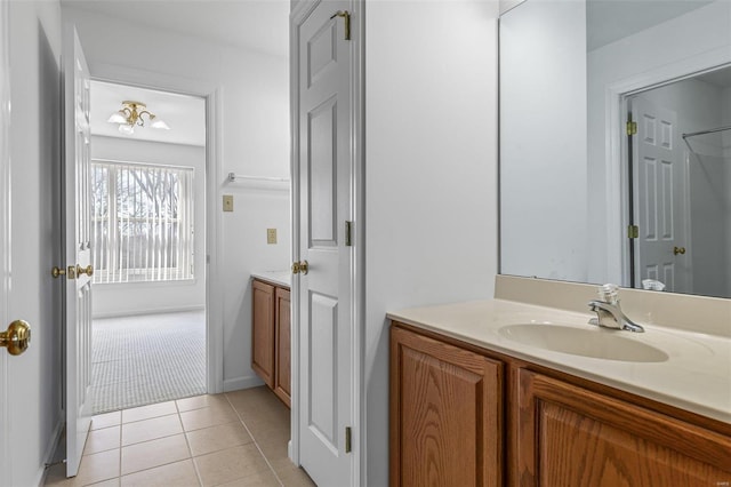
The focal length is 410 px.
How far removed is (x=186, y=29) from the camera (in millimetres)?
2688

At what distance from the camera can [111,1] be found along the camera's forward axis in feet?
7.78

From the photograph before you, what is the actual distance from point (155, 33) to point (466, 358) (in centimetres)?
282

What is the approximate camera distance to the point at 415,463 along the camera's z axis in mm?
1260

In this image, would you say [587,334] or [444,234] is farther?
[444,234]

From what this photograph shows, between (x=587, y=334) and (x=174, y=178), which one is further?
(x=174, y=178)

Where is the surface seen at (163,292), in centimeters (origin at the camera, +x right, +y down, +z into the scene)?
(-292, 70, 592)

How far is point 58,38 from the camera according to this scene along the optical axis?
2305 mm

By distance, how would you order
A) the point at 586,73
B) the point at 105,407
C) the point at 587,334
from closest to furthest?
the point at 587,334 < the point at 586,73 < the point at 105,407

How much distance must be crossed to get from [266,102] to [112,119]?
7.08ft

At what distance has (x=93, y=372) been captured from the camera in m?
3.21

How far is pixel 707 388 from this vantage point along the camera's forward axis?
0.69 meters

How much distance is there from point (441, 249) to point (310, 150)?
0.72 metres

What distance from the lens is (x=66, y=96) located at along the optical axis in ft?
5.99

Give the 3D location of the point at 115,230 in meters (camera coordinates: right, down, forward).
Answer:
(-3.46, -0.18, 5.66)

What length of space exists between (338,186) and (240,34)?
1.88 metres

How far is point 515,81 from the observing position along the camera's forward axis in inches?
64.9

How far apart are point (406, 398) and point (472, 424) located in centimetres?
31

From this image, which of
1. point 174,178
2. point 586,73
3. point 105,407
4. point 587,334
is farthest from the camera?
point 174,178

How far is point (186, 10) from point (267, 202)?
1291mm

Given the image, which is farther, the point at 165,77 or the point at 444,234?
the point at 165,77

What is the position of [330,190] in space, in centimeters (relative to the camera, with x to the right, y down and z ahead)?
(-14, -21, 159)

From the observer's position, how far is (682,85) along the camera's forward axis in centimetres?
120
